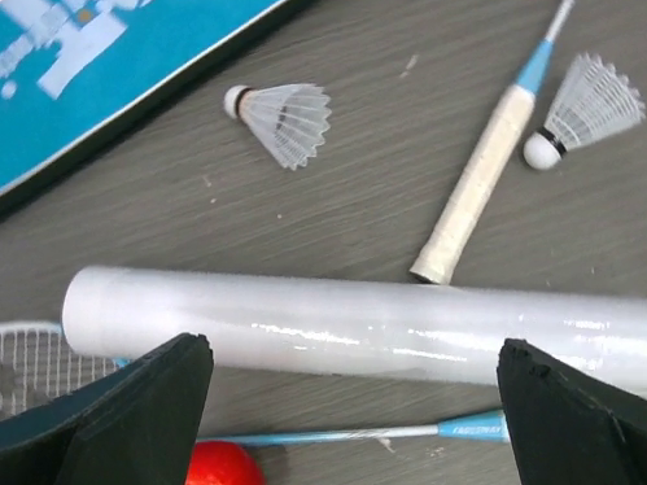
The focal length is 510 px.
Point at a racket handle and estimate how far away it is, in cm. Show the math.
Position in the image: (433, 267)
Opposite edges: (460, 177), (491, 193)
Span in pixels = √((491 - 460)² + (193 - 177)²) = 35 px
Real span ≈ 2.5 cm
Depth = focal length · real span / span in pixels = 510 · 2.5 / 35 = 36.4 cm
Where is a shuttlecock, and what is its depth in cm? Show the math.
Position in the image: (287, 116)
Opposite edges: (276, 87), (276, 160)
Span in pixels = 160 - 87 = 73 px
Real span ≈ 5.2 cm
Depth = focal length · real span / span in pixels = 510 · 5.2 / 73 = 36.3 cm
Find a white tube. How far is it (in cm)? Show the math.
Position in the image: (412, 332)
Opposite edges: (367, 376), (373, 282)
Span in pixels = √((373 - 367)² + (376 - 282)²) = 94 px
Real span ≈ 6.1 cm
Depth = focal length · real span / span in pixels = 510 · 6.1 / 94 = 33.1 cm
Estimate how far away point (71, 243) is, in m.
0.407
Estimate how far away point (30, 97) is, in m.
0.409
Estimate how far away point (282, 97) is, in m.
0.366
